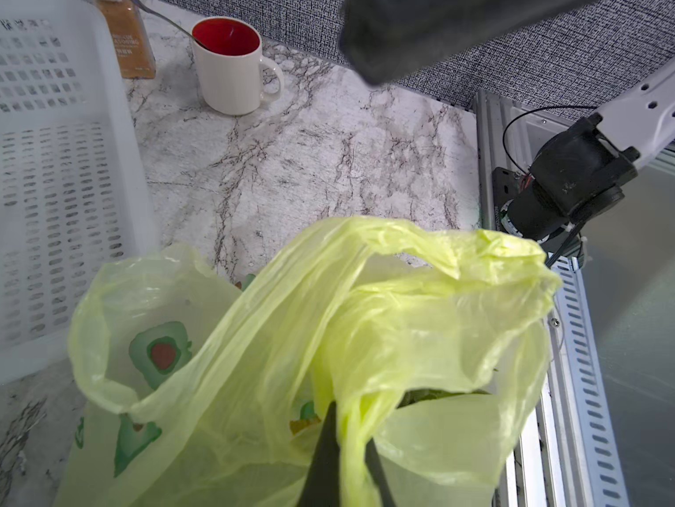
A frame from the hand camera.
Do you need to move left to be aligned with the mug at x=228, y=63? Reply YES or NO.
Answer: YES
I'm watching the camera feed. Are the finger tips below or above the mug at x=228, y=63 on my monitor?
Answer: below
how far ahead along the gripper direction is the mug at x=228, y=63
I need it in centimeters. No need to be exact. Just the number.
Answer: 34
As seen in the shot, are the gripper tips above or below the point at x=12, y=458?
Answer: above
